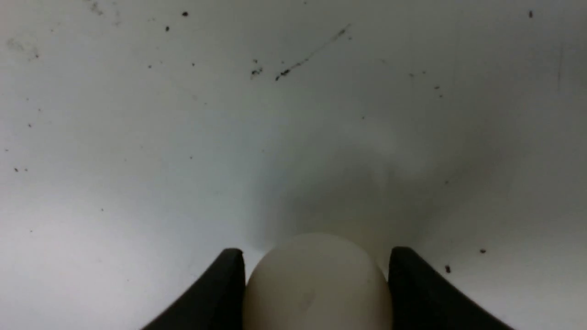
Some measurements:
Estimate how far from the lens the point at 41,291 is. Report lengths in centimeters. A rough figure will do.
Answer: 15 cm
How far does the camera sit from the point at 218,264? Report lengths in centimeters. A rough figure will do.
Answer: 10 cm
How much farther into the scene does the point at 138,262 lie than the point at 427,201? Report lengths in centimeters. A rough figure will do.
Answer: 2 cm
